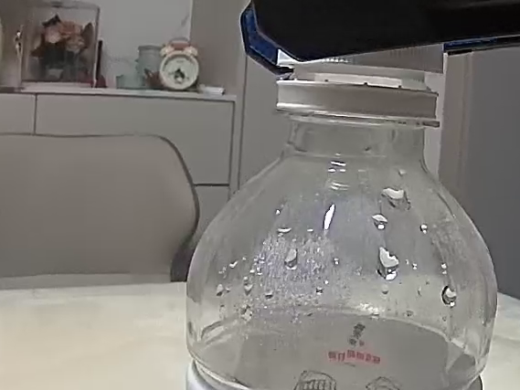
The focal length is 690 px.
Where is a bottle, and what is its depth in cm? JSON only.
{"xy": [341, 286], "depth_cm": 10.0}
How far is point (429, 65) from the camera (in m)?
0.11
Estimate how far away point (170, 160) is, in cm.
117.7
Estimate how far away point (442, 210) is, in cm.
10.6
